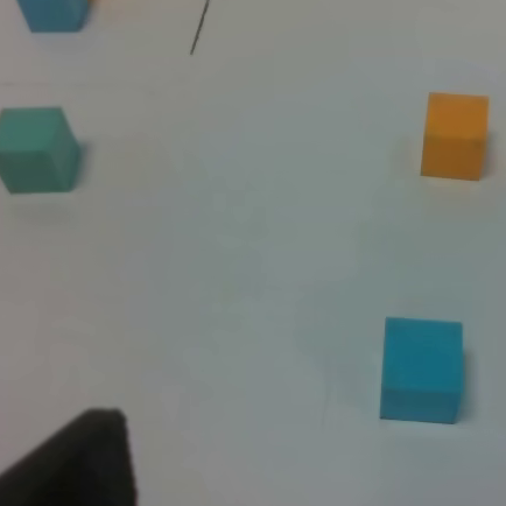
For the orange cube at (456,135), the width is 4 cm.
Tip to tip, the orange cube at (456,135) measures about 6 cm.
From where the picture was taken, the orange cube at (456,135) is about 46 cm away.
Between the teal-green cube at (33,149) and the blue cube at (421,370), the greater distance from the camera belongs to the teal-green cube.
